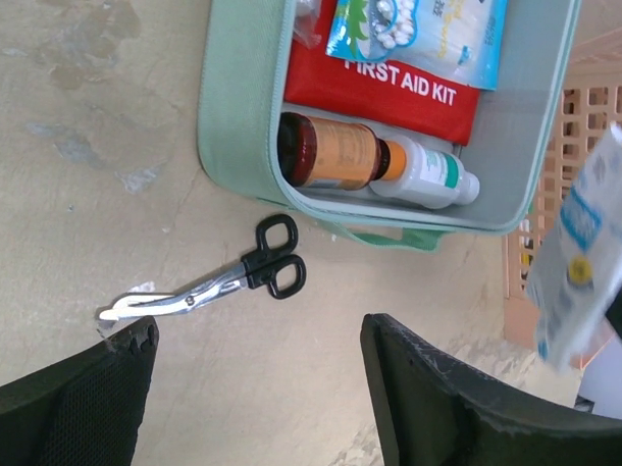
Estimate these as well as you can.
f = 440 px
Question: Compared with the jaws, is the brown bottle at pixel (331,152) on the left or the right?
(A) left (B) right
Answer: (B)

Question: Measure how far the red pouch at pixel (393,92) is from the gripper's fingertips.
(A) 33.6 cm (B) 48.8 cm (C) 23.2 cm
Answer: (C)

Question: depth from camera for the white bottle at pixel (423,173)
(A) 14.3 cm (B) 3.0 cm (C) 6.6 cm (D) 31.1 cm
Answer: (D)

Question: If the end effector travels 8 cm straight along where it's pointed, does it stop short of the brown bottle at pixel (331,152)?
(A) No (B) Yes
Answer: (B)

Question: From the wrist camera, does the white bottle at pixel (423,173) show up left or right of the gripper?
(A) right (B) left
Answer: (A)

